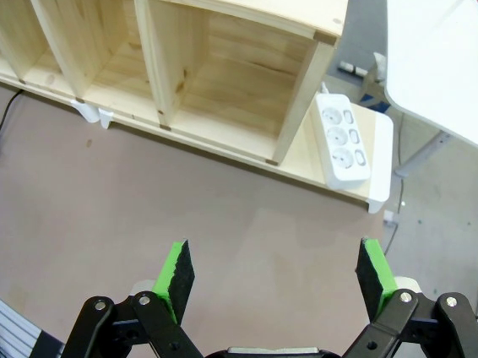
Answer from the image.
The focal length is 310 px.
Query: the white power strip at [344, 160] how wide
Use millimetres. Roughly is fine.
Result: 80
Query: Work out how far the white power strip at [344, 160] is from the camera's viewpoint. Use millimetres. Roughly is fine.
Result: 497
